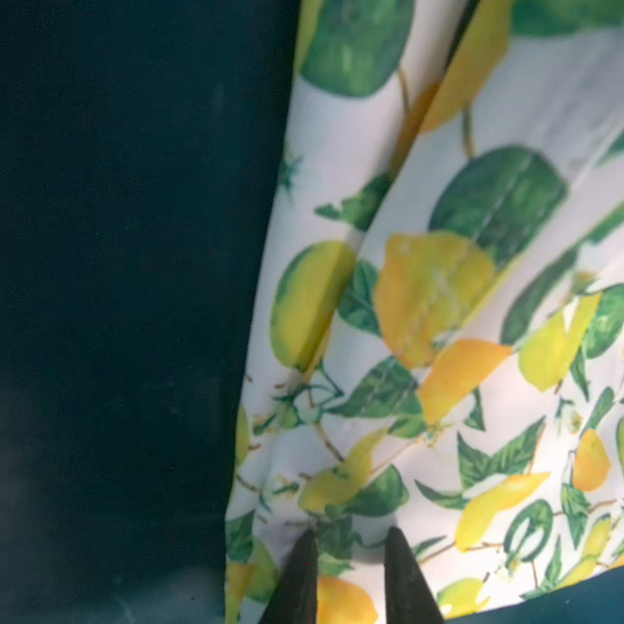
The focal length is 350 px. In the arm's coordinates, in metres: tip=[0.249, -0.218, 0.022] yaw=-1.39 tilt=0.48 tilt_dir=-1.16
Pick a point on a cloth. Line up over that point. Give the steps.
Cloth: pixel (511, 469)
Where the gripper would land: (353, 521)
Error right in the picture ≈ 0.045 m
Error up in the picture ≈ 0.008 m
Picture right, in the arm's axes = (cos(yaw), sin(yaw)) = (cos(-1.39), sin(-1.39)) = (0.180, -0.984)
Picture up, in the arm's axes = (-sin(yaw), cos(yaw)) = (0.984, 0.180)
Move = error right × picture right + error up × picture up = 0.045 × (0.180, -0.984) + 0.008 × (0.984, 0.180) = (0.016, -0.043) m
Goal = tip + move = (0.249, -0.218) + (0.016, -0.043) = (0.265, -0.261) m
Length of the move = √(0.016² + (-0.043)²) = 0.046 m
Lined up before the move (within 0.02 m)? 0.046 ≥ 0.02, so no
